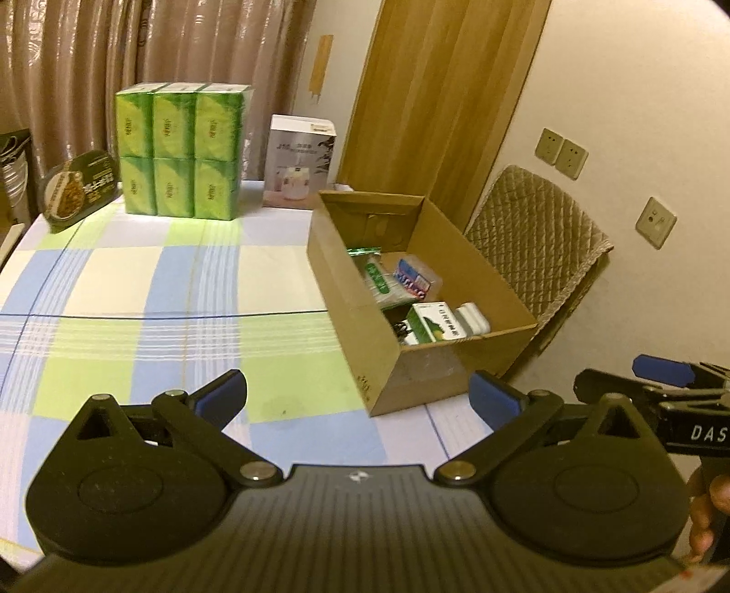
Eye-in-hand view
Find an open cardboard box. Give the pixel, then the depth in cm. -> <378, 351>, 34 cm
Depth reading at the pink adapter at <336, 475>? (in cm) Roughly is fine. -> I'd need a view that shows the pink adapter, and this one doesn't.
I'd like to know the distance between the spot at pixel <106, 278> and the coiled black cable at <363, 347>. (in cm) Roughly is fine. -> I can't see the coiled black cable here.
